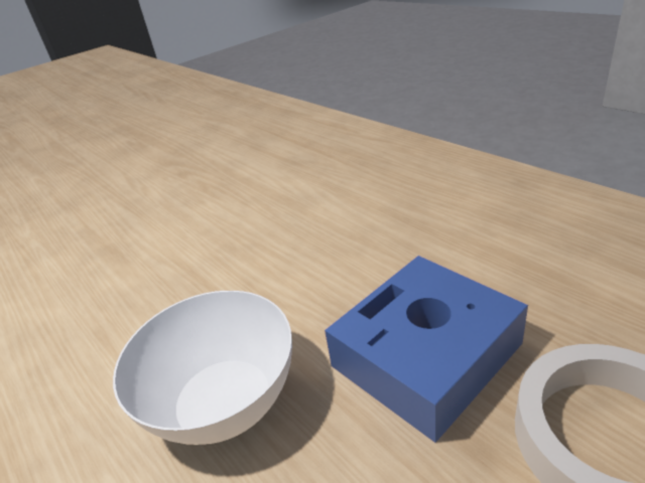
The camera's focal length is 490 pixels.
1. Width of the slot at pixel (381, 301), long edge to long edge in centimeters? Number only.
1.2
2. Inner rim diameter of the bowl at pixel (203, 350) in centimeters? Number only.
10.9
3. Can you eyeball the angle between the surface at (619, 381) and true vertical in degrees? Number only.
0
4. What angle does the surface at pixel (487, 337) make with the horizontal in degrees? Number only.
1
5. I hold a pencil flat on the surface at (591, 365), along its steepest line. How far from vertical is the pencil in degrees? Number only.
0
